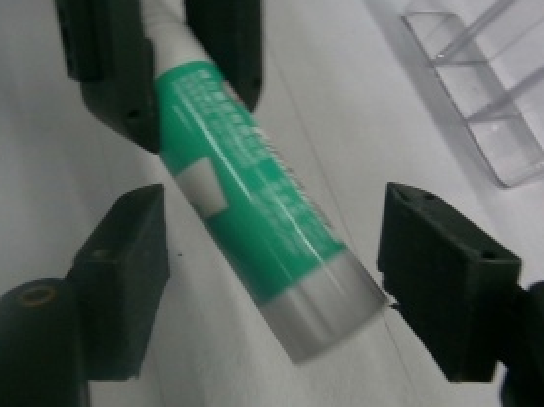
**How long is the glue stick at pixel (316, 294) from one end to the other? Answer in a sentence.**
The object referred to as the glue stick at pixel (316, 294) is roughly 7.6 centimeters long.

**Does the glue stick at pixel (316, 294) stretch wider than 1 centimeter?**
Yes

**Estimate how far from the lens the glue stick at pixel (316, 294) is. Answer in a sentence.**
In this image, the depth of the glue stick at pixel (316, 294) is roughly 8.6 centimeters.

